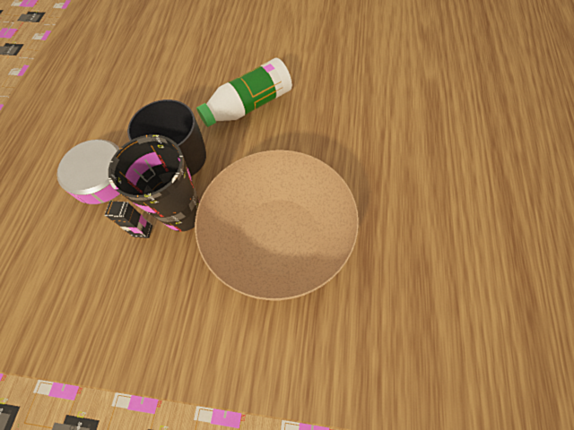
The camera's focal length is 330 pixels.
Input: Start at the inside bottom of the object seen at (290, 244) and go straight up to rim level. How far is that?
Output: 5.5 centimetres
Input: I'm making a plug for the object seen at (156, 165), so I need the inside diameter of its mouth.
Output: 6.8 centimetres
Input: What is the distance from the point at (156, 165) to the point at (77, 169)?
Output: 13.0 centimetres
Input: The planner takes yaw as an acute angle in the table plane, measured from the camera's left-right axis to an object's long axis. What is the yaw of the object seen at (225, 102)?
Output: 35°
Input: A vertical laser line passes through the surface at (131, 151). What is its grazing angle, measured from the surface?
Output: 5°
